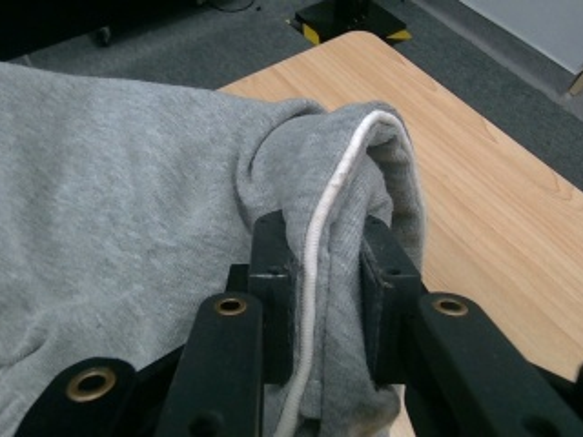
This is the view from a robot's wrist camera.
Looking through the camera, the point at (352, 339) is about 3.1 inches away.
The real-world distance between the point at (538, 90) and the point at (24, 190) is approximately 61.1 inches.
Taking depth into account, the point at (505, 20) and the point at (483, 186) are 52.1 inches apart.
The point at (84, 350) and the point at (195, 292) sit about 1.4 inches from each other.
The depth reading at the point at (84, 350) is 4.6 inches.
